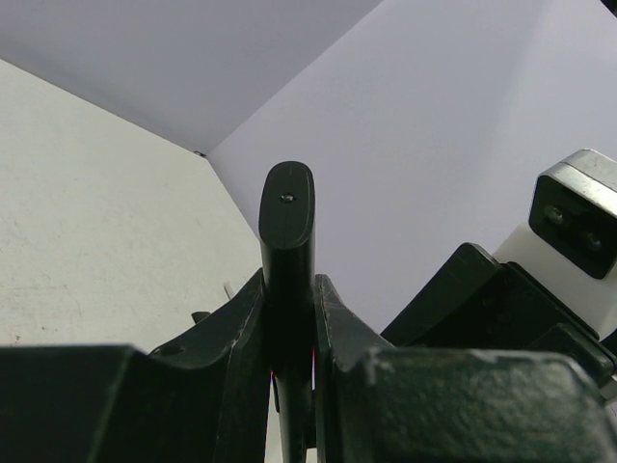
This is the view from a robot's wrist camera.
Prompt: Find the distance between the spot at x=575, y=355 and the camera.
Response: 145 mm

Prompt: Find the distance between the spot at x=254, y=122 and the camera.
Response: 1021 mm

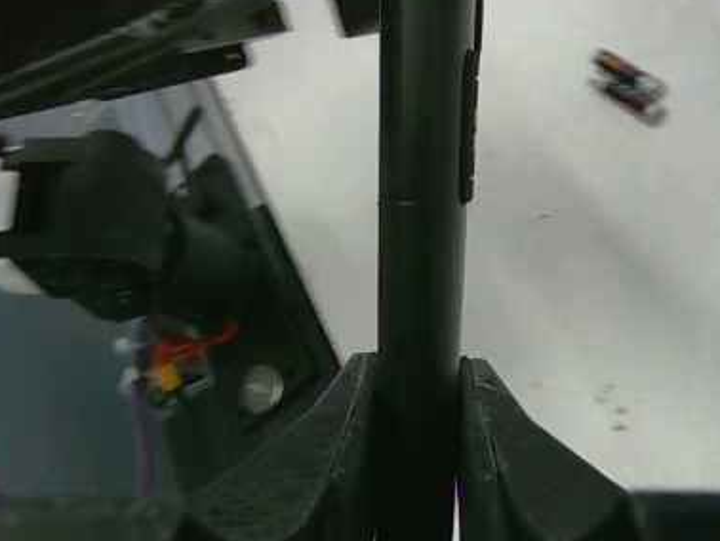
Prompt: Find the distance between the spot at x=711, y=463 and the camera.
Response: 296 mm

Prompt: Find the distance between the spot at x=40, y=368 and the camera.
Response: 611 mm

